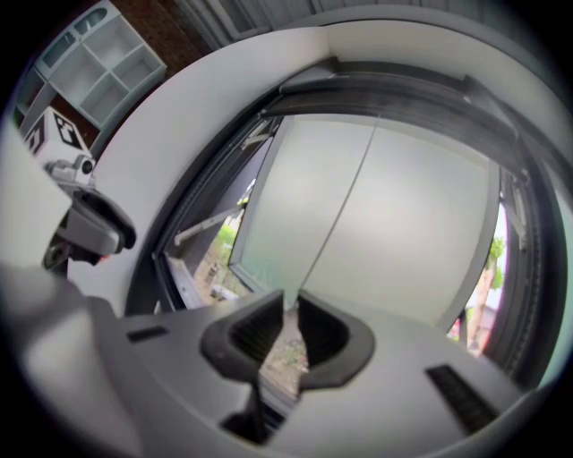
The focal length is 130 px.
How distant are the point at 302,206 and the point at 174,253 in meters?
0.483

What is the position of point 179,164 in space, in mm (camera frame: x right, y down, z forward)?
(-352, -195, 339)

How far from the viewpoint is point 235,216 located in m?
0.544

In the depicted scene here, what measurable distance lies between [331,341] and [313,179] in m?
0.451

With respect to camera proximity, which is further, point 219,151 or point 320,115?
point 320,115

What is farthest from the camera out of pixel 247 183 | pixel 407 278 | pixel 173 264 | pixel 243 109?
pixel 247 183

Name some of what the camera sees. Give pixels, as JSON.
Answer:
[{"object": "cord", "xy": [345, 201]}]

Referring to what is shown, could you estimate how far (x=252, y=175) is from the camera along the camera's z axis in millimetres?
571

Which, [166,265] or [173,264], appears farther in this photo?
[173,264]

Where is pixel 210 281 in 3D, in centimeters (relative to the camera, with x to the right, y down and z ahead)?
(-124.7, 89.6, 186.8)

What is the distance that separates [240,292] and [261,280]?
5.266 ft

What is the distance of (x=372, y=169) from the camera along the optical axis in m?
0.353

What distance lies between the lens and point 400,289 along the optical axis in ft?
0.935

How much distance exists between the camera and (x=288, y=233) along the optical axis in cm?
47.9

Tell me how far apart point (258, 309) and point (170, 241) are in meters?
0.436

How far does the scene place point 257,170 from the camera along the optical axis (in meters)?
0.579

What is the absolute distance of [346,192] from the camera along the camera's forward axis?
1.278ft

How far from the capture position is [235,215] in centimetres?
52.6
